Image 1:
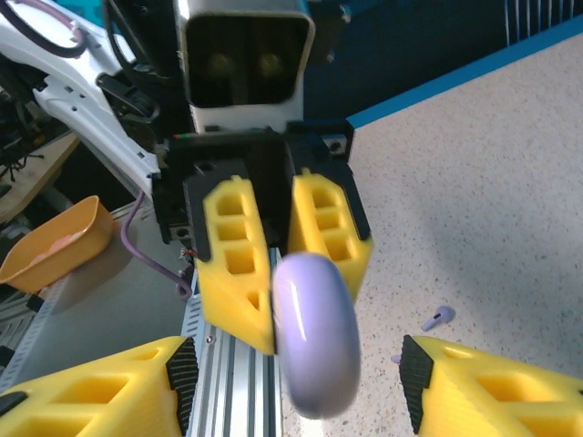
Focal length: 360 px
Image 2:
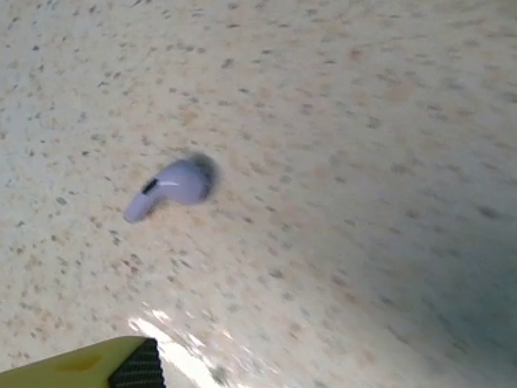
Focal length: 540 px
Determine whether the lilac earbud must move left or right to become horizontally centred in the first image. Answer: left
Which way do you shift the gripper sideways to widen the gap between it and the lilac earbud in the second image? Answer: right
